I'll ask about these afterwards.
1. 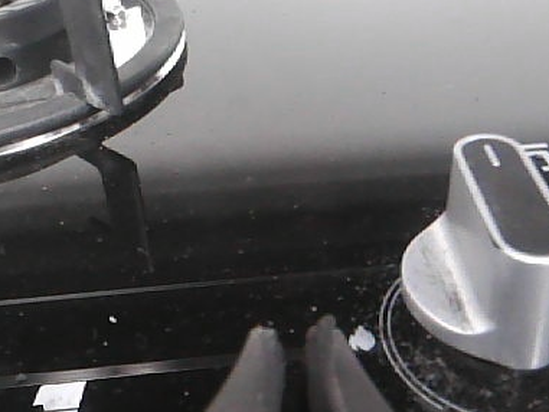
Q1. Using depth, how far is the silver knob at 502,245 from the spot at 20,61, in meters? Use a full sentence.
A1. Measured point to point, the silver knob at 502,245 and the spot at 20,61 are 0.227 m apart.

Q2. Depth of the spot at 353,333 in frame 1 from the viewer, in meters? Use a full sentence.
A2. Measured from the camera, the spot at 353,333 in frame 1 is 0.174 m away.

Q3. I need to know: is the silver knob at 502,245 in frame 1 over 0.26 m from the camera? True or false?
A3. False

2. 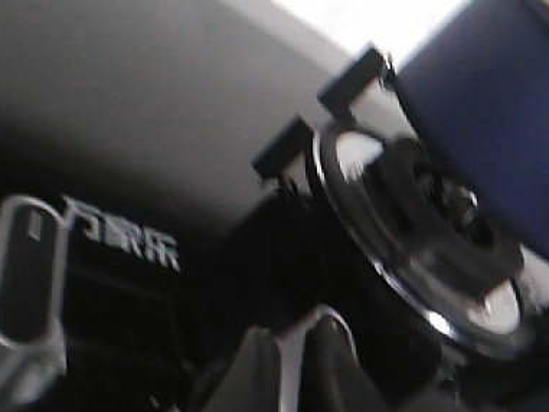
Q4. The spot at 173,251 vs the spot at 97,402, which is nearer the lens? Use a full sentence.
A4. Comparing how far the spot at 173,251 and the spot at 97,402 are from the camera, the nearer is the spot at 97,402.

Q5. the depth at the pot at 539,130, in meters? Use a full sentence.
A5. The distance between the lens and the pot at 539,130 is 0.313 m.

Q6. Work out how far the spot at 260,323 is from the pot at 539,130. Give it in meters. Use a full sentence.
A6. The spot at 260,323 and the pot at 539,130 are 0.150 m apart.

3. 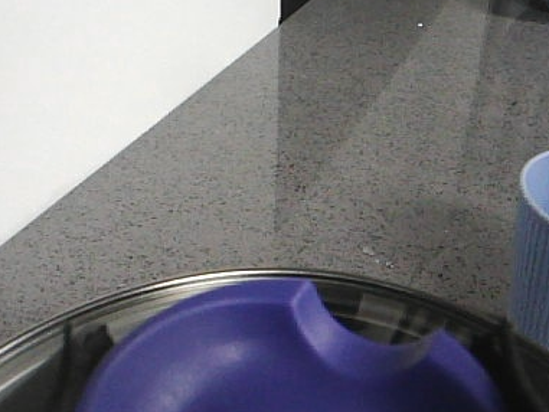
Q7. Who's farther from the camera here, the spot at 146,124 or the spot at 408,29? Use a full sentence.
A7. Out of the spot at 146,124 and the spot at 408,29, the one further from the camera is the spot at 408,29.

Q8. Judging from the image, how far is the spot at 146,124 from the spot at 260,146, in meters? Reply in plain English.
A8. Straight-line distance, the spot at 146,124 to the spot at 260,146: 0.093 m.

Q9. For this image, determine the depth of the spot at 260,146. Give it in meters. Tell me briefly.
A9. The depth of the spot at 260,146 is 0.541 m.

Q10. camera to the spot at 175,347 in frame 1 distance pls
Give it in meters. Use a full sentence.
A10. In camera coordinates, the spot at 175,347 in frame 1 has a depth of 0.178 m.

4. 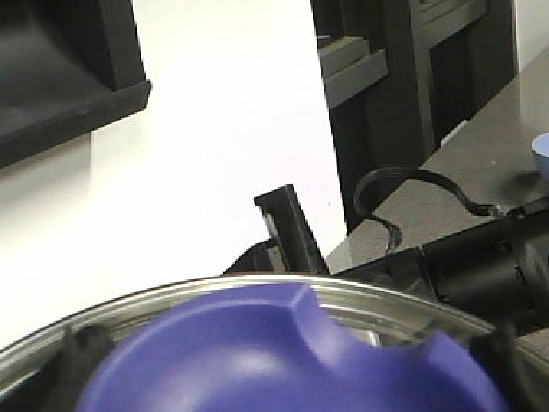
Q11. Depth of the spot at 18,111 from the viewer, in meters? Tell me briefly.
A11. The spot at 18,111 is at a depth of 0.481 m.

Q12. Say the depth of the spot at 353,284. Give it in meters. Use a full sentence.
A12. The z-distance from the camera to the spot at 353,284 is 0.222 m.

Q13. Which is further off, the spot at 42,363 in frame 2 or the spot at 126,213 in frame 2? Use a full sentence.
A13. When the spot at 42,363 in frame 2 and the spot at 126,213 in frame 2 are compared by camera distance, the farther is the spot at 126,213 in frame 2.

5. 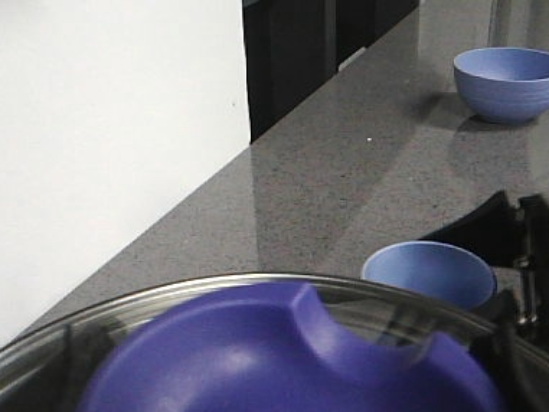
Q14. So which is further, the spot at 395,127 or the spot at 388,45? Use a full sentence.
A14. Looking at the spot at 395,127 and the spot at 388,45, the one further back is the spot at 388,45.

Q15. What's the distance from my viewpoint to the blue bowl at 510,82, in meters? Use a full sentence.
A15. The estimated depth of the blue bowl at 510,82 from the camera is 0.862 m.

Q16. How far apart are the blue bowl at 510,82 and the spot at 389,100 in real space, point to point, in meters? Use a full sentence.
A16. Measured in 3D, the distance from the blue bowl at 510,82 to the spot at 389,100 is 0.205 m.

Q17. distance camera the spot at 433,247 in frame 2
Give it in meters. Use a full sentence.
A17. The depth at the spot at 433,247 in frame 2 is 0.363 m.

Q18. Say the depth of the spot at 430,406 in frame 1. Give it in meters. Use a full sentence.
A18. The camera sees the spot at 430,406 in frame 1 at a depth of 0.152 m.

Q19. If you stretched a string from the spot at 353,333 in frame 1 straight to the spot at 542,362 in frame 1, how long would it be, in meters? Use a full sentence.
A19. The spot at 353,333 in frame 1 and the spot at 542,362 in frame 1 sit about 0.046 m from each other.

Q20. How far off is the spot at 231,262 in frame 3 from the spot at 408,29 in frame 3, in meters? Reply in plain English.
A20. Straight-line distance, the spot at 408,29 in frame 3 to the spot at 231,262 in frame 3: 0.425 m.

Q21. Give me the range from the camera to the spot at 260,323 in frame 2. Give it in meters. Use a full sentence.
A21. In camera coordinates, the spot at 260,323 in frame 2 has a depth of 0.283 m.

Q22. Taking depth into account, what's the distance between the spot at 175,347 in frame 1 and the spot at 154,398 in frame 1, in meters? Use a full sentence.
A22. In the real scene, the spot at 175,347 in frame 1 and the spot at 154,398 in frame 1 are separated by 0.016 m, point to point.

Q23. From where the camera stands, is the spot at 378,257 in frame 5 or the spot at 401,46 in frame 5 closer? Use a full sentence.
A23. Depth-wise, of the spot at 378,257 in frame 5 and the spot at 401,46 in frame 5, the nearer is the spot at 378,257 in frame 5.

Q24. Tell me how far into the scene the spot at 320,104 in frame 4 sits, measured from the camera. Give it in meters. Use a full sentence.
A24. The depth at the spot at 320,104 in frame 4 is 0.917 m.

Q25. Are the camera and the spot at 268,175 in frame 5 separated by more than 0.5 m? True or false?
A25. True

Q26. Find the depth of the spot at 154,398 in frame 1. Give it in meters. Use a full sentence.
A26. The distance from the camera to the spot at 154,398 in frame 1 comes out to 0.164 m.

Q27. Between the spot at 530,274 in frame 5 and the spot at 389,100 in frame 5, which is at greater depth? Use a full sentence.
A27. Of the spot at 530,274 in frame 5 and the spot at 389,100 in frame 5, the one farther from the camera is the spot at 389,100 in frame 5.

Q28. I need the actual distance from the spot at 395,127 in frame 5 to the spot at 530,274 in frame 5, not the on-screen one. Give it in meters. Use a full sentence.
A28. The 3D distance between the spot at 395,127 in frame 5 and the spot at 530,274 in frame 5 comes to 0.530 m.

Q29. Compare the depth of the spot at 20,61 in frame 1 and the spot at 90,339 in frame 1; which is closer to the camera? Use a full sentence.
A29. Looking at the spot at 20,61 in frame 1 and the spot at 90,339 in frame 1, the camera sits closer to the spot at 90,339 in frame 1.

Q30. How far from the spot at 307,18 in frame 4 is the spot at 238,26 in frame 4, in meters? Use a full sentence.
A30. In the real scene, the spot at 238,26 in frame 4 and the spot at 307,18 in frame 4 are separated by 0.146 m, point to point.

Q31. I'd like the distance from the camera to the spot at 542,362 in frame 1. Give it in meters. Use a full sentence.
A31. The distance from the camera to the spot at 542,362 in frame 1 is 0.144 m.

